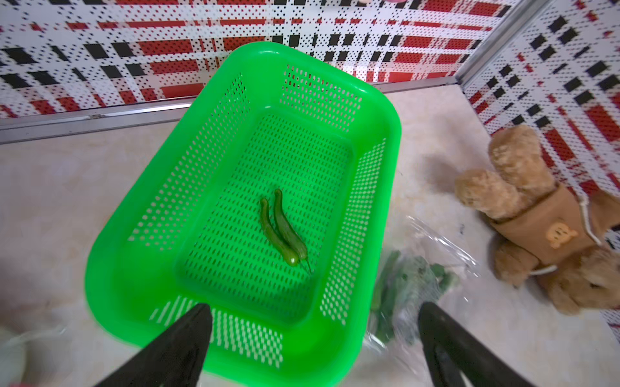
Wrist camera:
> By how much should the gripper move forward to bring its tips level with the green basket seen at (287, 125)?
34 centimeters
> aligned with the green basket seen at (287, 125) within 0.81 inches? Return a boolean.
false
